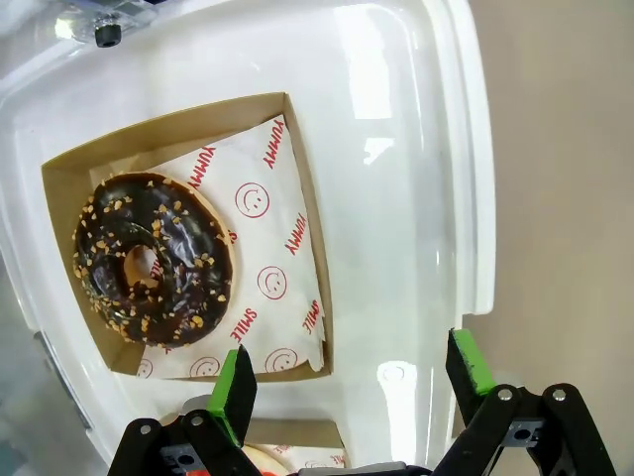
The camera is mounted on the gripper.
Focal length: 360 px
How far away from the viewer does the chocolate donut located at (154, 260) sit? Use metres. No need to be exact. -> I'd estimate 0.18m.
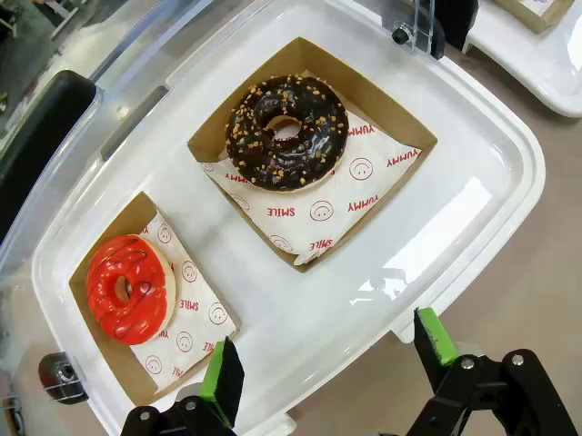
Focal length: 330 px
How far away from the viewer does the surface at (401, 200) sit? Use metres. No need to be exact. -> I'd estimate 0.23m.
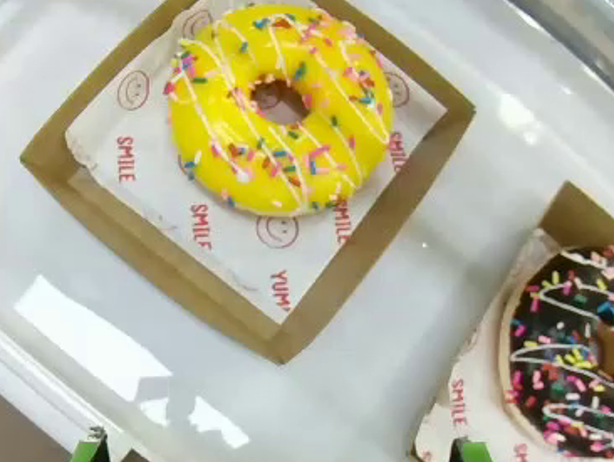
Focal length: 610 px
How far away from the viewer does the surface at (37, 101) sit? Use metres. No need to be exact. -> I'd estimate 0.25m.
